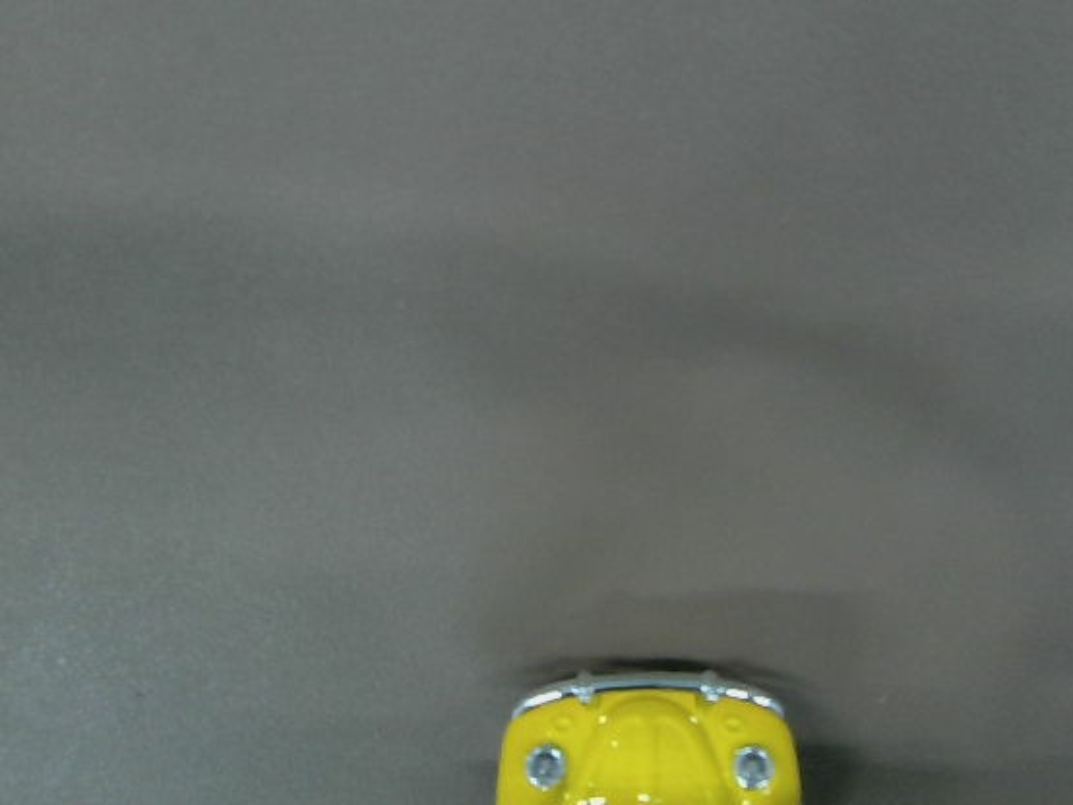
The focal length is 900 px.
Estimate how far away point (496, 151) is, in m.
0.12
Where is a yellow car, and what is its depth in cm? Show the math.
Pixel: (643, 757)
Edges: (504, 737), (793, 737)
Size in the image = 793 - 504 = 289 px
True size ≈ 4.5 cm
Depth = focal length × true size / size in the image = 900 × 4.5 / 289 = 14.0 cm
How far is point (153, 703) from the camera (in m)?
0.15
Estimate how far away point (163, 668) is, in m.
0.15
